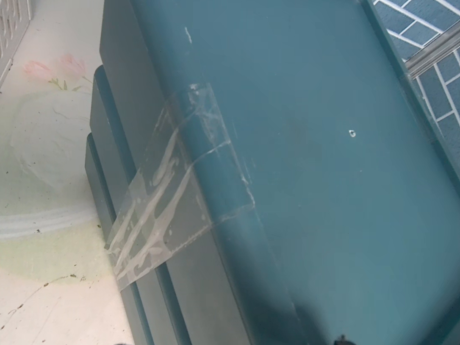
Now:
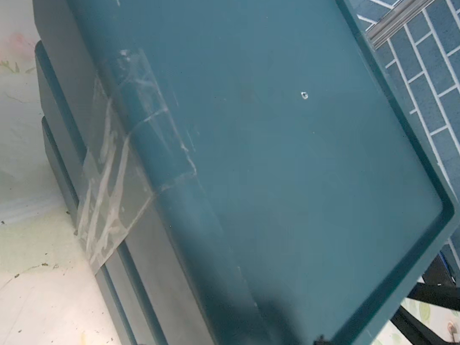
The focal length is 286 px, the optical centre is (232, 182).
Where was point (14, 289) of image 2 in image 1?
[42, 298]
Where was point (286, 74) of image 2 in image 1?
[334, 112]
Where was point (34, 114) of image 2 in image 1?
[77, 129]
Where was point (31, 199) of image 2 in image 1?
[66, 210]
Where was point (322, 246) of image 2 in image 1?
[368, 290]
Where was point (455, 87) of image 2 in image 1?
out of view
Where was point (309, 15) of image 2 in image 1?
[355, 56]
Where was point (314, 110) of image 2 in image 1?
[360, 149]
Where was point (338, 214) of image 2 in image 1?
[384, 257]
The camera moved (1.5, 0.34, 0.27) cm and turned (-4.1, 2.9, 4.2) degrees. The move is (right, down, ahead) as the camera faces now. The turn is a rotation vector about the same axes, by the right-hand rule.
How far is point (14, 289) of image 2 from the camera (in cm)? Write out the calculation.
In image 1: (42, 298)
Lens distortion: small, but non-square pixels can throw off triangulation
Estimated depth: about 24.1 cm
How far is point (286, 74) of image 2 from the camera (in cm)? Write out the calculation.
In image 1: (334, 112)
Lens distortion: small, but non-square pixels can throw off triangulation
Estimated depth: about 14.2 cm
